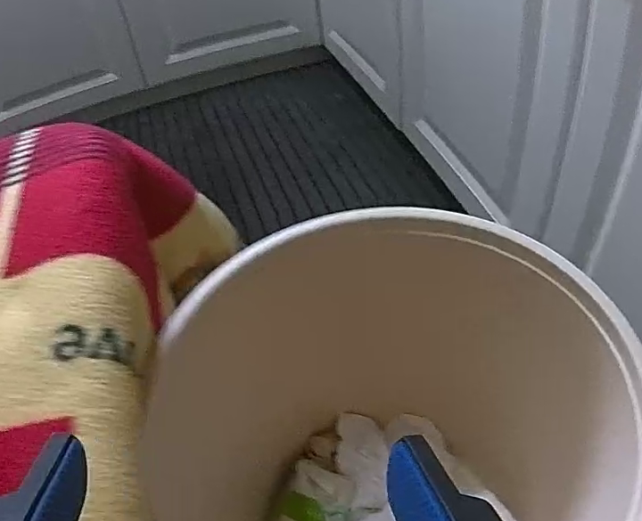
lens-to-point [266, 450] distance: 0.408 m
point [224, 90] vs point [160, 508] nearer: Point [160, 508]
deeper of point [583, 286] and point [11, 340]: Point [583, 286]
